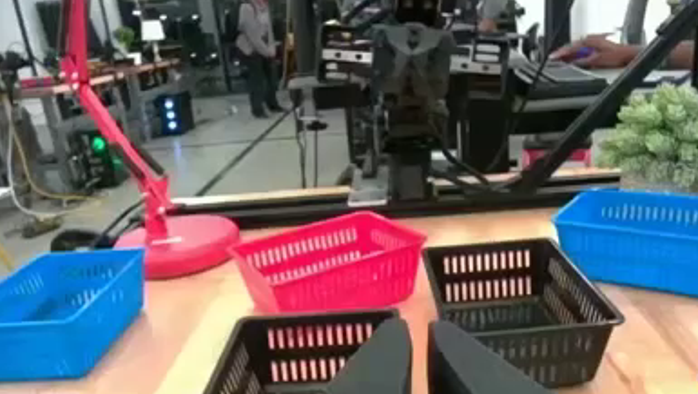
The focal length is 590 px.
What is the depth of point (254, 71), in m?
4.700
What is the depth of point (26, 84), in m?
3.714
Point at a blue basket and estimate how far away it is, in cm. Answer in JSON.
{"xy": [42, 324], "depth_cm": 43.4}
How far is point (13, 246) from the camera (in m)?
3.508
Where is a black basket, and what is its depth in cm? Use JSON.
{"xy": [513, 291], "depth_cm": 49.8}
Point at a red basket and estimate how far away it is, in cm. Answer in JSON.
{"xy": [332, 246], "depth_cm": 58.7}
